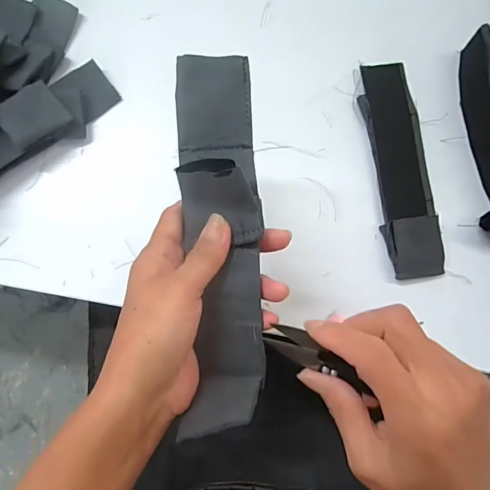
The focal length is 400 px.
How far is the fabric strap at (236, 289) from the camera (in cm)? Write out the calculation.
Edge pixels: (222, 55), (220, 430)
Actual span ≈ 21.2 cm
Span in the image = √((222 - 220)² + (430 - 55)²) = 375 px
Distance from the camera = focal length × actual span / span in the image = 400 × 21.2 / 375 = 22.6 cm
